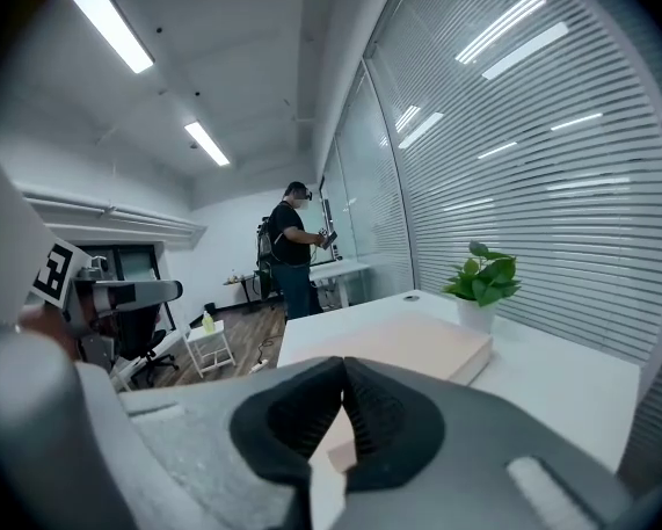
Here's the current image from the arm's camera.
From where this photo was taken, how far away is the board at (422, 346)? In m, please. 0.28 m
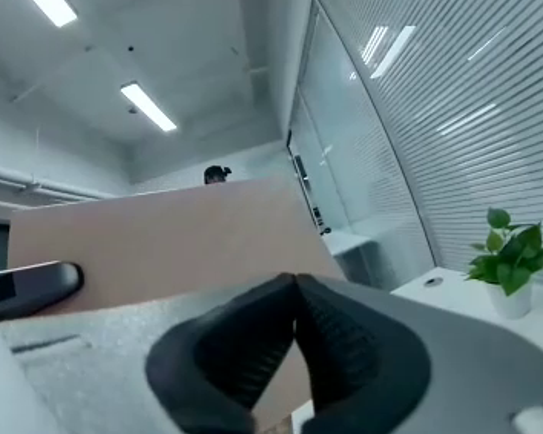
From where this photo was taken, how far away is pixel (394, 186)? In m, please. 1.12 m
